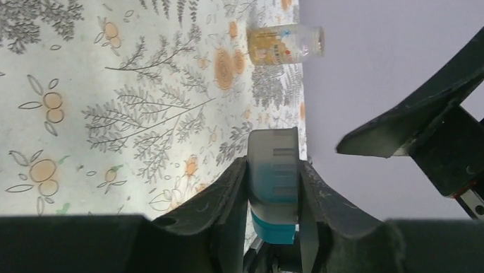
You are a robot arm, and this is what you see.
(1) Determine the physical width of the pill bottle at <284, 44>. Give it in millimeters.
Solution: 48 millimeters
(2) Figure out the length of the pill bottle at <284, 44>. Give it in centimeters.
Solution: 10 centimeters
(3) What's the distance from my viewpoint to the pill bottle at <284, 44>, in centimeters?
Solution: 39 centimeters
